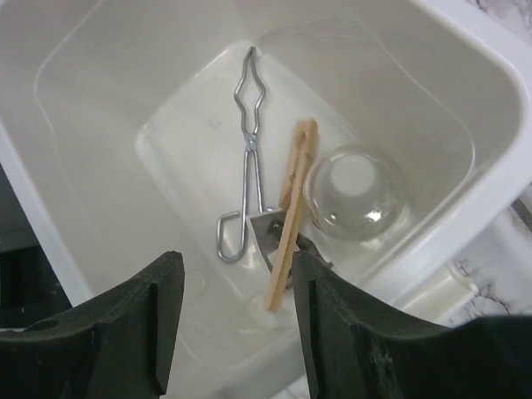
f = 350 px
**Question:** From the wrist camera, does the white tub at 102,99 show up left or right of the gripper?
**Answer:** Left.

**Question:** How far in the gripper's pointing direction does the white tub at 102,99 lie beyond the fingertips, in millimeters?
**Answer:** 226 millimeters.

